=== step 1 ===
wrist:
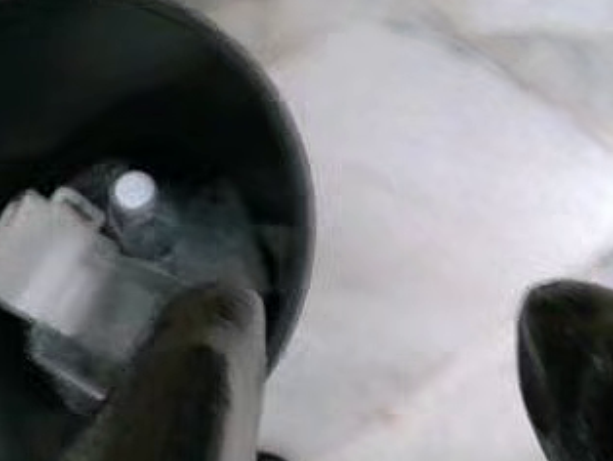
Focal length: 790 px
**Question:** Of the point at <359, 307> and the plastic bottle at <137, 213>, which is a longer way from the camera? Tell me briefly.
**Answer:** It would be the point at <359, 307>.

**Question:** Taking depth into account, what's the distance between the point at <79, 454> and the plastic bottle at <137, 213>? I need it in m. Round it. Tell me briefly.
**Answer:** That's roughly 0.52 meters.

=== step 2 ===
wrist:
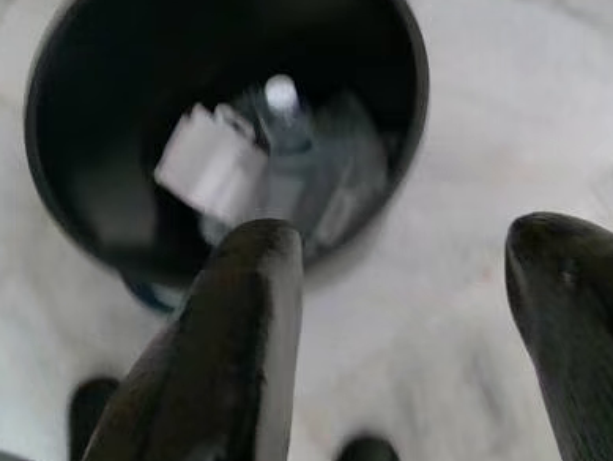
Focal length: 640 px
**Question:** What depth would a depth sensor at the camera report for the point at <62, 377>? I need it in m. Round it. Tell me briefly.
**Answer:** About 0.72 meters.

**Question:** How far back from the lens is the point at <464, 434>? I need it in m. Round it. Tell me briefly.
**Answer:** Looks like 0.65 meters.

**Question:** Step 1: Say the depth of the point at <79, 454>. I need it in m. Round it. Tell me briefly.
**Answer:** Estimated at 0.06 meters.

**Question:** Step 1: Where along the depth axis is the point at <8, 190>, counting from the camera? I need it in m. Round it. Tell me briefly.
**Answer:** It's about 0.60 meters away.

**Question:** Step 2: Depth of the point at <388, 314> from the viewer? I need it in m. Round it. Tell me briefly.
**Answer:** It's 0.68 meters away.

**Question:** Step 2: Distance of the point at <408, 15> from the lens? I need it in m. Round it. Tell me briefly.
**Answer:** I'd estimate 0.44 meters.

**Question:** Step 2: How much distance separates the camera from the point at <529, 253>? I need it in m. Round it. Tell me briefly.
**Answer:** That's 0.09 meters.

